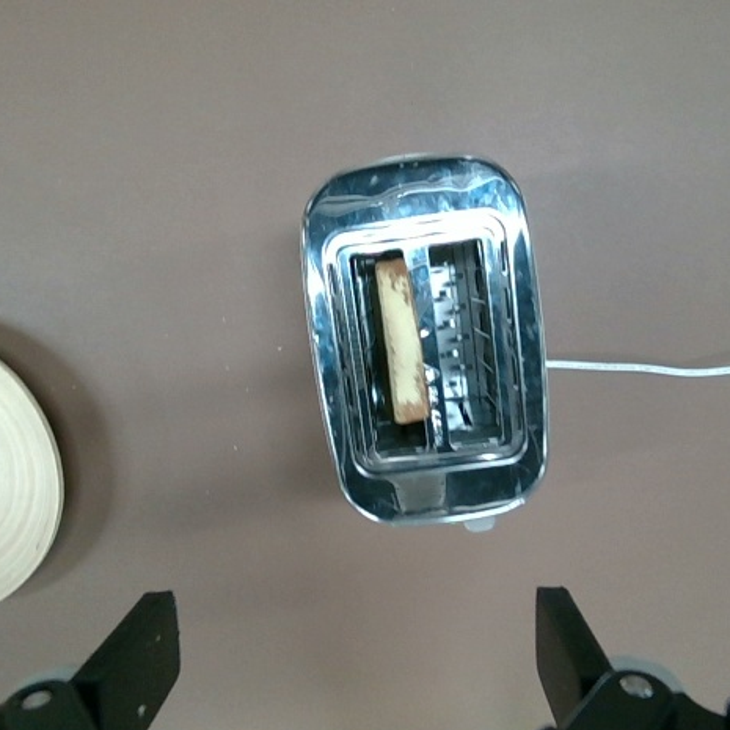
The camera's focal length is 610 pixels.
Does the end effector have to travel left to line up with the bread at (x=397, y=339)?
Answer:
no
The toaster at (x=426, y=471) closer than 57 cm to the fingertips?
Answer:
yes
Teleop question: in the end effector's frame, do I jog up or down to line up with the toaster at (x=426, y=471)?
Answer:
down
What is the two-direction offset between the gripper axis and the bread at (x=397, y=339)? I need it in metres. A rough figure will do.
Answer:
0.01 right, 0.06 up
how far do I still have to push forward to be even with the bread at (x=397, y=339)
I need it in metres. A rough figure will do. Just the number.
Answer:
0.26
